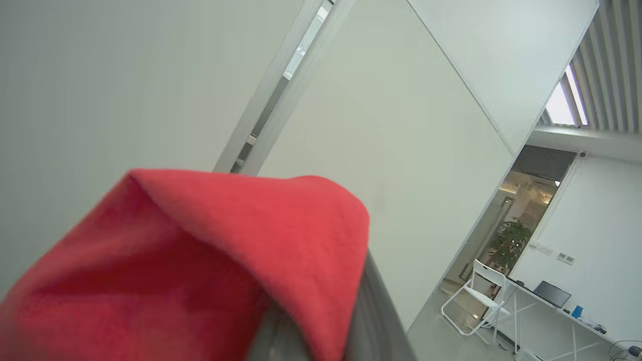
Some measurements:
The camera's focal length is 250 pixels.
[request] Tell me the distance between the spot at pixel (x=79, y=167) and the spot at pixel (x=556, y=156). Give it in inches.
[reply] 175.1 in
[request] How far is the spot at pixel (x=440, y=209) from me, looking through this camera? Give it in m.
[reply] 0.906 m
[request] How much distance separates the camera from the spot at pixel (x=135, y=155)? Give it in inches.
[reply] 17.5 in
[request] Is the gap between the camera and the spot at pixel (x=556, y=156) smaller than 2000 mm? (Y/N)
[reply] N
